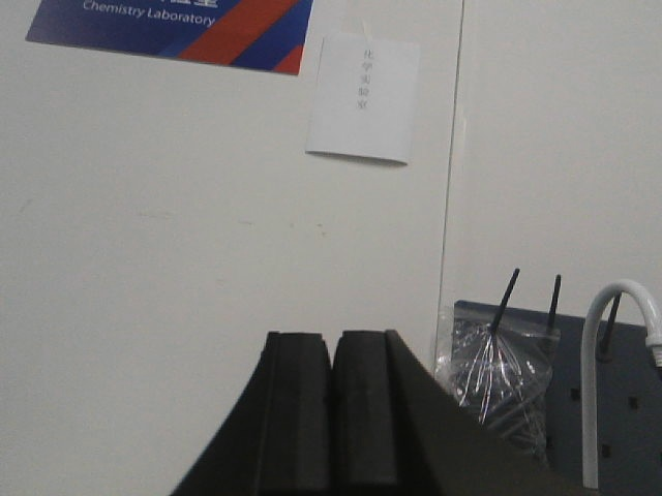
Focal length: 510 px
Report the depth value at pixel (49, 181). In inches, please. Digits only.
38.3
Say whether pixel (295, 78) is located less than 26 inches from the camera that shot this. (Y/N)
N
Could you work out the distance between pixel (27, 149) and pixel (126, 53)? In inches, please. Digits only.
10.6
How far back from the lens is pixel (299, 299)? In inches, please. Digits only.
35.6
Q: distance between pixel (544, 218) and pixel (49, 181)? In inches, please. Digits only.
36.6
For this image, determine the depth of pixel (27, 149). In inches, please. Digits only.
39.2
